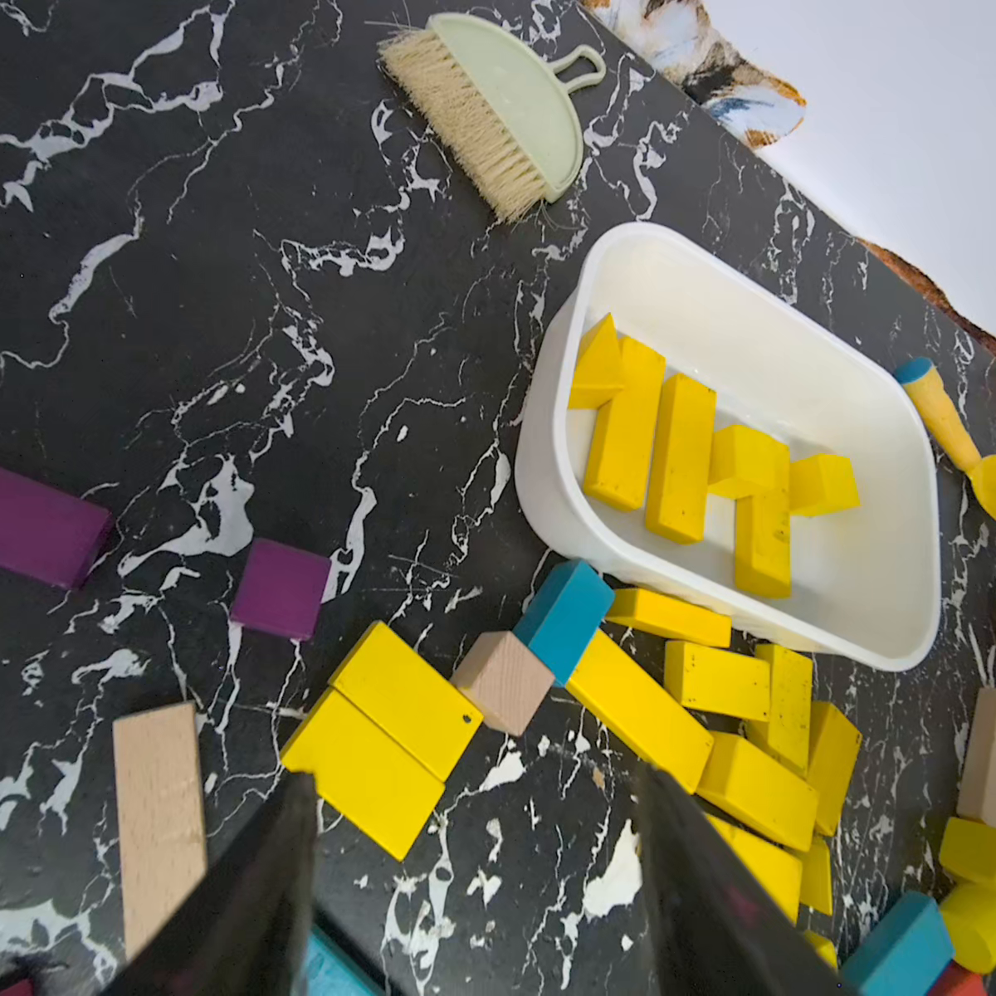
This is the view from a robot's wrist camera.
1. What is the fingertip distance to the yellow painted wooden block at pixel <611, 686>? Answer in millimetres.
185 millimetres
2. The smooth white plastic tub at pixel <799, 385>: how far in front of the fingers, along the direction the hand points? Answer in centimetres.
26.7 centimetres
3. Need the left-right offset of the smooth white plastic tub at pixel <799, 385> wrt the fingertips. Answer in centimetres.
Right 19.5 centimetres
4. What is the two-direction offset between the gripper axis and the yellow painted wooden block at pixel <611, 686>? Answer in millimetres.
Right 62 millimetres; down 111 millimetres
